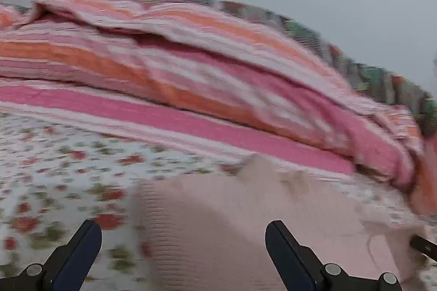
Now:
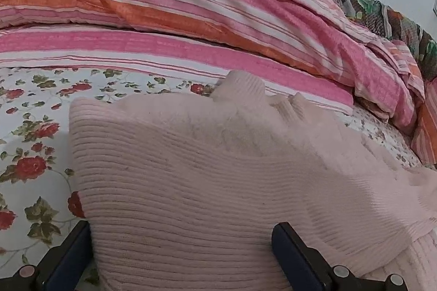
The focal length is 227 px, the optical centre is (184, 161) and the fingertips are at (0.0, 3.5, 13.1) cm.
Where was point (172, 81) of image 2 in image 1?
[206, 160]
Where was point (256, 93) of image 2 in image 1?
[271, 174]
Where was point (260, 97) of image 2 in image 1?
[274, 177]
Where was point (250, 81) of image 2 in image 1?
[267, 164]
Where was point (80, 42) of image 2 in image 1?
[128, 114]
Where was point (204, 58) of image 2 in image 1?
[231, 139]
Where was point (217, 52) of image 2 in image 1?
[241, 134]
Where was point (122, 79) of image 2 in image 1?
[168, 156]
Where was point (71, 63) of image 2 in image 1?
[123, 134]
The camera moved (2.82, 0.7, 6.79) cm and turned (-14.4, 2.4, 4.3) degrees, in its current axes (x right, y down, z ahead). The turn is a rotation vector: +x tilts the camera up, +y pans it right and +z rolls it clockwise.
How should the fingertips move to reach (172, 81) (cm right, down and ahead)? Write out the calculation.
Same point in image 1: (206, 160)
Lens distortion: small
With the camera's turn undone = (206, 160) rotated by (14.4, -2.4, -4.3) degrees = (195, 100)
Parallax in x = 195 - 172 = 23 px
Pixels from centre = 195 - 184 = 11 px
Depth = (focal length * move right - pixels from centre * move ahead) / parallax = (227 * 2.82 - 11 * 6.79) / 23 = (640.14 - 74.69) / 23 = 565.45 / 23 = 24.6 cm
Right of the camera ~ -1.4 cm
Down from the camera ~ -9.1 cm
From the fingertips = (right, down, depth) - fingertips = (-1.4, -9.1, 24.6) - (0.0, 3.5, 13.1) = (-1.4, -12.6, 11.5) cm
Between the fingers? no
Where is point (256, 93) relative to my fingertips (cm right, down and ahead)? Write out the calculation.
Same point in image 1: (271, 174)
Lens distortion: too large to triangulate
Depth ~ 22.5 cm
Right of the camera ~ 7.7 cm
Down from the camera ~ -7.2 cm
From the fingertips = (right, down, depth) - fingertips = (7.7, -7.2, 22.5) - (0.0, 3.5, 13.1) = (7.7, -10.7, 9.4) cm
Between the fingers? no
